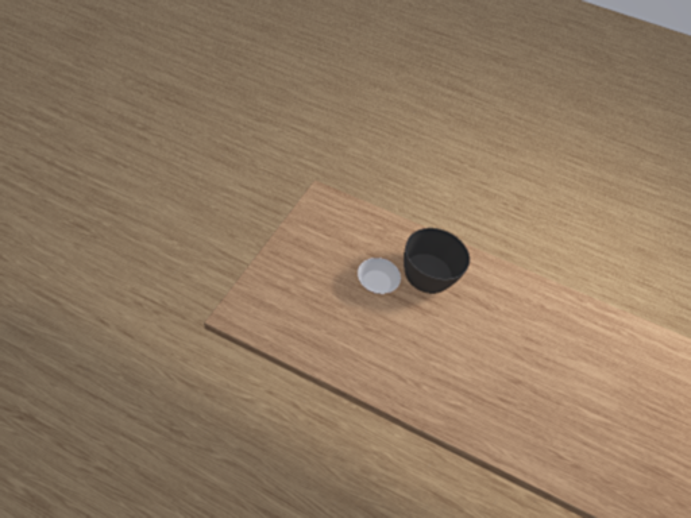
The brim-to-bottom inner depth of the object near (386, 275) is 2.8cm.
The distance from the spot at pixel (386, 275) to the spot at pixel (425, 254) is 13.9cm.
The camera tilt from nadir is 39°.
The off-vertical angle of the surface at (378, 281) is 90°.
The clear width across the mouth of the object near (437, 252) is 15.7cm.
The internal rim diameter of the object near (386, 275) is 10.2cm.
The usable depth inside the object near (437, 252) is 8.4cm.
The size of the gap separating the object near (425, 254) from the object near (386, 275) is 1.7cm.
